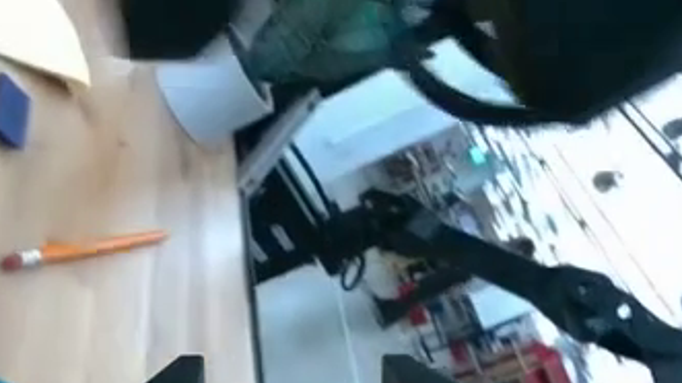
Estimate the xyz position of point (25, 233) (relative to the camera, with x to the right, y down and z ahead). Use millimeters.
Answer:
(-159, 20, 318)

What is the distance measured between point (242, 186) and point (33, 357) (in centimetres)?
48.8

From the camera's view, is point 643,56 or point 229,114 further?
point 229,114

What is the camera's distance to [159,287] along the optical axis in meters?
0.439

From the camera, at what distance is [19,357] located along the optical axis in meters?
0.270

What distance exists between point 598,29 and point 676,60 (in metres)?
0.023

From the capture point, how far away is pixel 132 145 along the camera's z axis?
0.512 metres

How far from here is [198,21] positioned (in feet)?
0.438

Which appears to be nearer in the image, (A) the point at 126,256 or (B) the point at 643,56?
(B) the point at 643,56

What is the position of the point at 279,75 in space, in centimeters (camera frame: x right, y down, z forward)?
(-6.5, -11.8, 69.6)

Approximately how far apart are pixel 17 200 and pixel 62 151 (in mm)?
79

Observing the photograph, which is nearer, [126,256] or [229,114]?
[126,256]

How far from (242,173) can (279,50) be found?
165 millimetres

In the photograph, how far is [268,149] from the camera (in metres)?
0.783

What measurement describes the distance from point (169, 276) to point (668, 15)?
37.9 centimetres

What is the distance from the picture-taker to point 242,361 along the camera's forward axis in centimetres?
52.7

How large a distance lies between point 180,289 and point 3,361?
21.5 centimetres

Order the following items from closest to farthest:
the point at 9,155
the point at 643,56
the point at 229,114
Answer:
1. the point at 643,56
2. the point at 9,155
3. the point at 229,114

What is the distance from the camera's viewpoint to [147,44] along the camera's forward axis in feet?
0.436

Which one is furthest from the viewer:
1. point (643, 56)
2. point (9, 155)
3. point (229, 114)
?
point (229, 114)

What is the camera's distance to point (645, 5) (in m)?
0.149

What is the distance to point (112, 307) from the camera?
1.203 ft

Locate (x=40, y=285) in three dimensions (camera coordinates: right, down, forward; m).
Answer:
(-0.148, 0.045, 0.309)
